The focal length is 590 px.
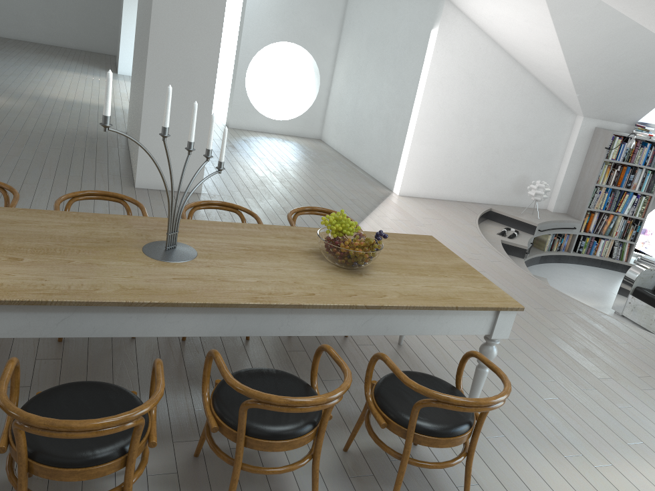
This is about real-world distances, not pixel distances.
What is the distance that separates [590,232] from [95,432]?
8.65 meters

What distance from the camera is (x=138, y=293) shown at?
2463 mm

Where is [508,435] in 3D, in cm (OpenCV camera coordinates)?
(103, 108, 343)

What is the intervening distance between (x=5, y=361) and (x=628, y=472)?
3.44 meters

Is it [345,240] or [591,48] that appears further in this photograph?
[591,48]

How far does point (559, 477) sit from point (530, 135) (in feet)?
20.6

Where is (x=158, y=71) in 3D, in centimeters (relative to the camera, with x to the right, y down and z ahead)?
(-170, -175, 590)

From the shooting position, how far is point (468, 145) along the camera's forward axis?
823 centimetres

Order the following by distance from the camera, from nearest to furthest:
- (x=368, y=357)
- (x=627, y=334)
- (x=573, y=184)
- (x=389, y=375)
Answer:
(x=389, y=375) < (x=368, y=357) < (x=627, y=334) < (x=573, y=184)

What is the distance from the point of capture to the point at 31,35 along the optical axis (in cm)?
1658

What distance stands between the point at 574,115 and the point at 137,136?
20.2ft

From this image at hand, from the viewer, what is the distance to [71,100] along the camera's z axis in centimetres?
996

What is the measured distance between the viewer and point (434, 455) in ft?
10.3

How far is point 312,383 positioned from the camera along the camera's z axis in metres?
2.69

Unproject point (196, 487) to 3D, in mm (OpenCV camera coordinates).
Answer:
(-572, 1052, 2616)

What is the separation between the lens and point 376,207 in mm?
7389

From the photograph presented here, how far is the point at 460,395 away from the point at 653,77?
633 centimetres

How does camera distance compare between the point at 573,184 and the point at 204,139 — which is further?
the point at 573,184

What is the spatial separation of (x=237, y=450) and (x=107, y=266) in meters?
1.00

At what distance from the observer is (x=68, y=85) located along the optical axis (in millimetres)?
11222

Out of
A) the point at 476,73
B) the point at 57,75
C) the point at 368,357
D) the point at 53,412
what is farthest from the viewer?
the point at 57,75

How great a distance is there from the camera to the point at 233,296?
2606 millimetres

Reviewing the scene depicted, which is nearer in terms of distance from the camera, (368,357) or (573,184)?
(368,357)
